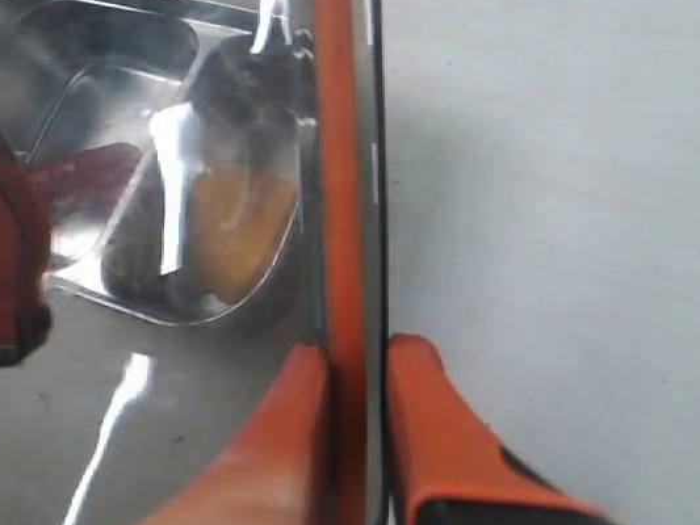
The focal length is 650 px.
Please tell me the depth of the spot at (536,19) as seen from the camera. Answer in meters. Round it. 0.33
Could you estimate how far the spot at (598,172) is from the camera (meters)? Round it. 0.29
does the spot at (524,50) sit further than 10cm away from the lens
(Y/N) Y
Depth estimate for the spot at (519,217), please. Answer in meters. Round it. 0.30
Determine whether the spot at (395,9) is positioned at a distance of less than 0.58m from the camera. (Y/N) Y
